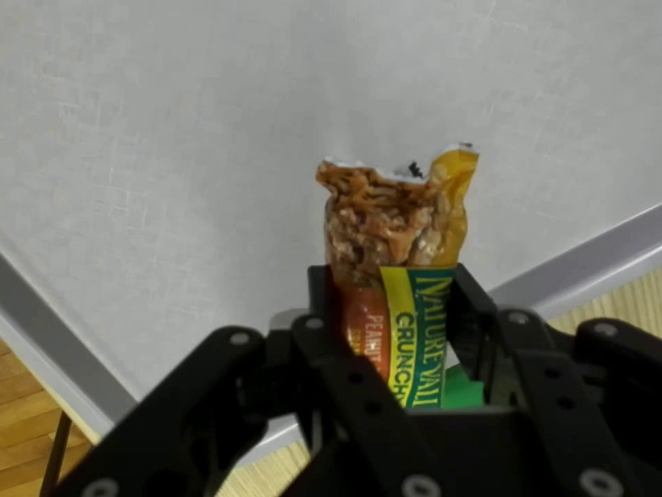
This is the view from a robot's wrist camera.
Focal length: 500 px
Give me the depth of the tray @ [161, 138]. I need it in inches. Digits only.
8.4

Camera-to-surface at [659, 105] range, in inches? Digits only.
9.0

Estimate the camera's range to the surface at [450, 98]. I need it in inches. Digits only.
8.6

Find which of the surface at [634, 254] and the snack bar @ [394, 255] lies farther from the camera.
surface at [634, 254]

What's the range from the camera to the surface at [150, 130], in inches? Digits only.
8.4

Which one's further back, the surface at [509, 56] or the surface at [632, 472]?
surface at [509, 56]

